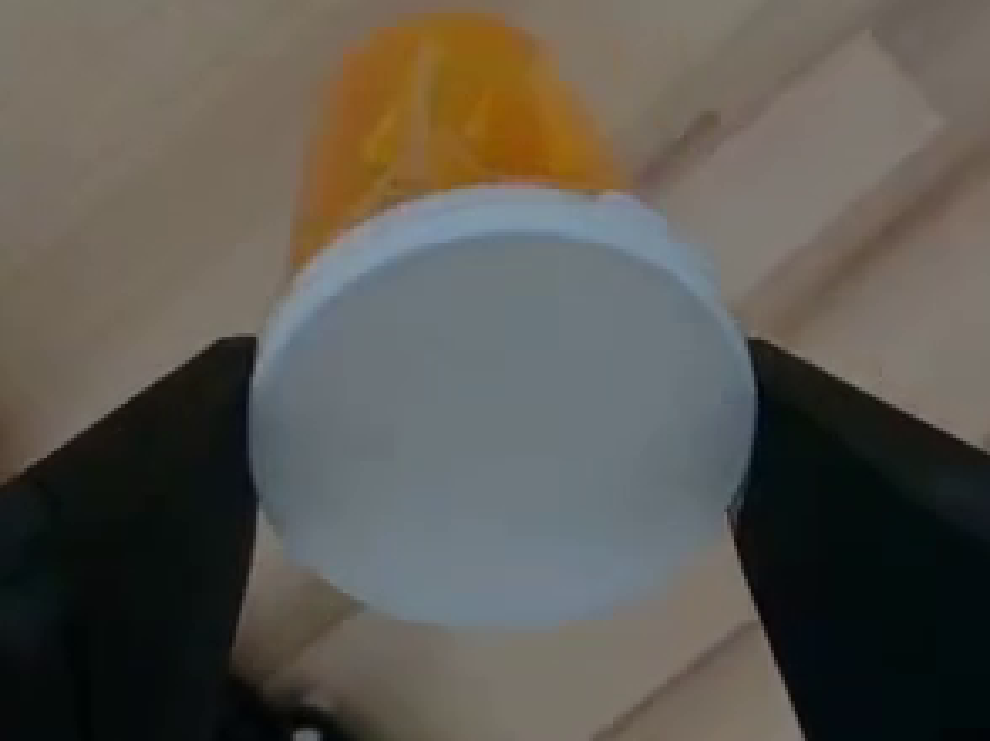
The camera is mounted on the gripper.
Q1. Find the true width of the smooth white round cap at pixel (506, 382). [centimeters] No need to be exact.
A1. roughly 4 centimeters

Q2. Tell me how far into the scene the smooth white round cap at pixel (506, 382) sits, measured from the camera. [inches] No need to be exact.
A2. roughly 4 inches

